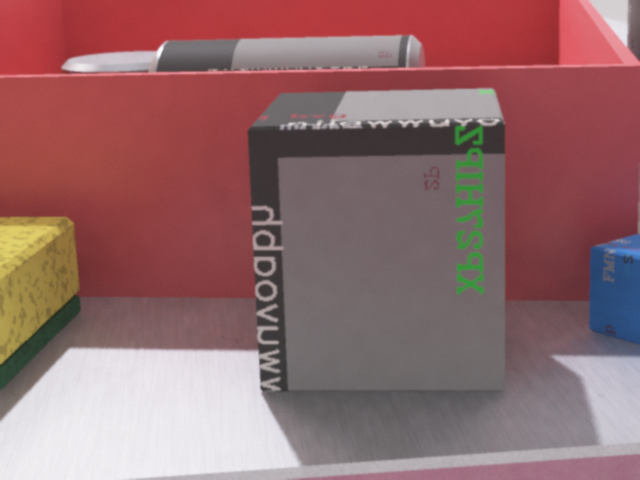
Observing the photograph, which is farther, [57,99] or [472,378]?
[57,99]

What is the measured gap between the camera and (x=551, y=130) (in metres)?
0.40

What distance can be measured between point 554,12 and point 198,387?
690 mm

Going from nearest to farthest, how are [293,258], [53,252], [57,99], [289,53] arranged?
[293,258] → [53,252] → [57,99] → [289,53]

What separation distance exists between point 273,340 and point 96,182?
0.12m

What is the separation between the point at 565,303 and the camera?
0.41 metres

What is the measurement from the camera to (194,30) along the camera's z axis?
1.01 m

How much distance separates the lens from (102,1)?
101.9 centimetres

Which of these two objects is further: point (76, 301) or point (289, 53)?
point (289, 53)

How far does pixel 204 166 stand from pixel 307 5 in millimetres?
598

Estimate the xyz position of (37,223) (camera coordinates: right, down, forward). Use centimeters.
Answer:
(-8.9, -0.5, 40.5)

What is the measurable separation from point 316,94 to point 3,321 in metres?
0.11

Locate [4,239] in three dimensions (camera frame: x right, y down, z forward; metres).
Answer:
(-0.094, 0.000, 0.385)

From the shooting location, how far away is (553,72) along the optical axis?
1.302 feet

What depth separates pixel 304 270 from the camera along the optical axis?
33.4 cm

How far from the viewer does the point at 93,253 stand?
1.423ft

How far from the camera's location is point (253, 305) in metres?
0.42
